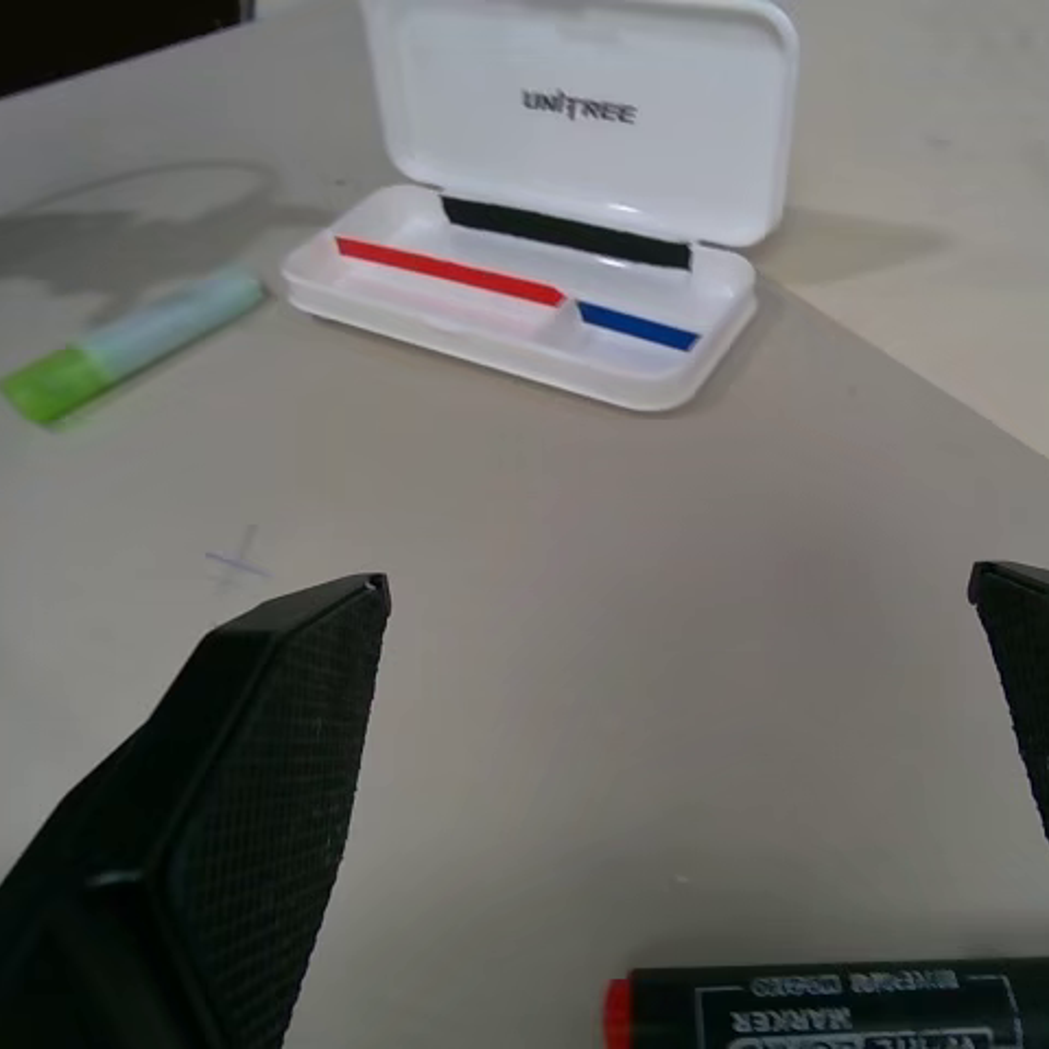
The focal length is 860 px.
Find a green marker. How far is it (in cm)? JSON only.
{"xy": [103, 359], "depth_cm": 35.5}
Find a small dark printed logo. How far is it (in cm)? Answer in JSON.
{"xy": [564, 103], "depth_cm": 37.1}
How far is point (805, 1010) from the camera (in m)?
0.173
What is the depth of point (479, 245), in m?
0.415
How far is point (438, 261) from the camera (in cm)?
38.5
